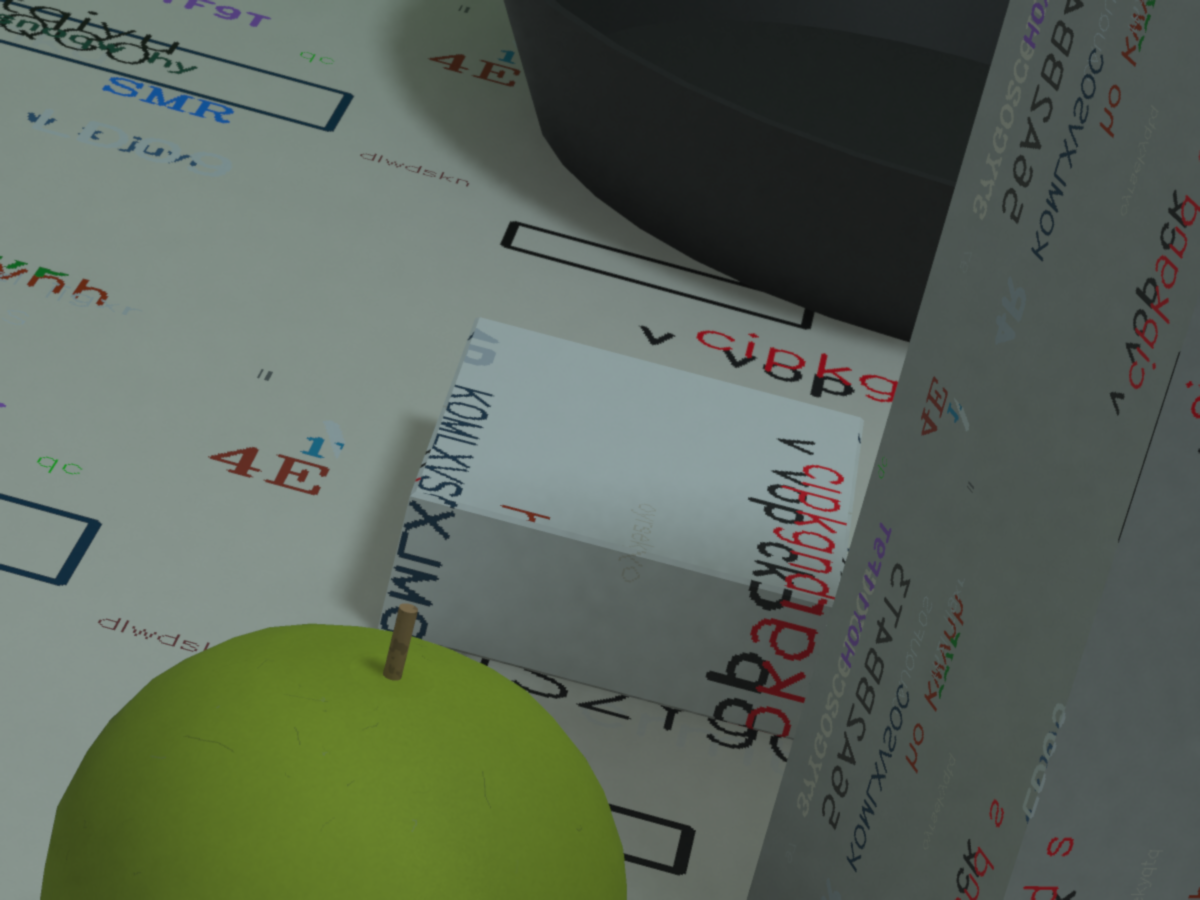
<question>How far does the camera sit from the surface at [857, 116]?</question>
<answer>I'd estimate 99.2 centimeters.</answer>
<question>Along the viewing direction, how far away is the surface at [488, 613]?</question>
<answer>Estimated at 70.3 centimeters.</answer>
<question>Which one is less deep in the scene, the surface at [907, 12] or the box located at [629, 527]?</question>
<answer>The box located at [629, 527] is the nearer one.</answer>
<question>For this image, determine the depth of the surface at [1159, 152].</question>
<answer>The surface at [1159, 152] sits about 54.7 centimeters away.</answer>
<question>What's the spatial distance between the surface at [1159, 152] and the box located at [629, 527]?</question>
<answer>Around 17.8 centimeters, point to point.</answer>
